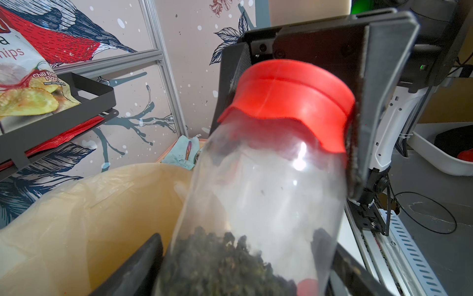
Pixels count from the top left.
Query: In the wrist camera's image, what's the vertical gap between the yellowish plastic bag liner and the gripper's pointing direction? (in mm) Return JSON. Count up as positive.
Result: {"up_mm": -134}
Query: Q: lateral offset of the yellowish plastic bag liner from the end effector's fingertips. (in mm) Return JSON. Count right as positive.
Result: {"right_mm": -237}
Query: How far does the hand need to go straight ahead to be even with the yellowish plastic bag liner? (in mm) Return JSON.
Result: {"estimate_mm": 87}
